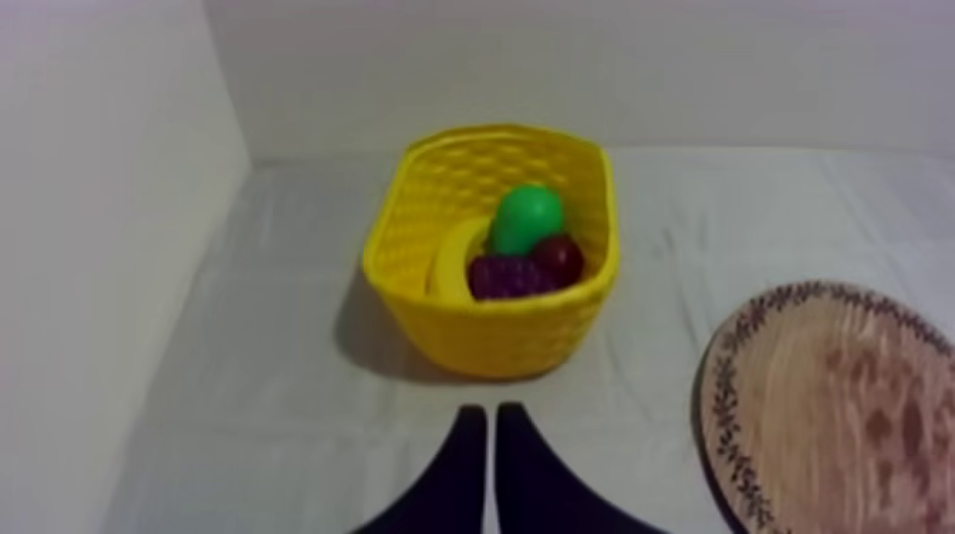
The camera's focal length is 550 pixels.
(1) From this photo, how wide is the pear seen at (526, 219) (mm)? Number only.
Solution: 64
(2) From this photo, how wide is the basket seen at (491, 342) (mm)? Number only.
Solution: 187
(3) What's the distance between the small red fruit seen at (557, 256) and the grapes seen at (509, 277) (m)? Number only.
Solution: 0.048
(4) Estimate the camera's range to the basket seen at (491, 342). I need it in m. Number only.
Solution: 0.388
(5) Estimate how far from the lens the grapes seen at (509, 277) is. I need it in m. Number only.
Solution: 0.458
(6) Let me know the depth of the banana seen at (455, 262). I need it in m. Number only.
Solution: 0.510
